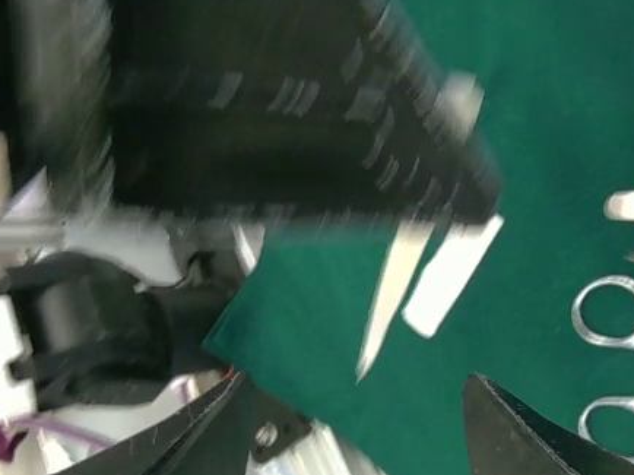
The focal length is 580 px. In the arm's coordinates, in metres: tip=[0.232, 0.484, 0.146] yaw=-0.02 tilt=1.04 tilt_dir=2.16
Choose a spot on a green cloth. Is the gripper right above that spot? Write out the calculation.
Green cloth: at (602, 62)
Where the gripper would land: (573, 341)
Gap right in the picture ≈ 0.012 m
Gap up in the picture ≈ 0.110 m
Picture right, in the arm's axes = (cos(yaw), sin(yaw)) = (cos(-0.02), sin(-0.02)) = (1.000, -0.020)
Picture up, in the arm's axes = (-sin(yaw), cos(yaw)) = (0.020, 1.000)
Move = gap right · picture right + gap up · picture up = 0.012 · (1.000, -0.020) + 0.110 · (0.020, 1.000) = (0.014, 0.110) m
New position = tip + move = (0.232, 0.484) + (0.014, 0.110) = (0.246, 0.594) m
Distance to move = √(0.014² + 0.110²) = 0.111 m
Lined up (within 0.02 m)? 0.111 ≥ 0.02, so no
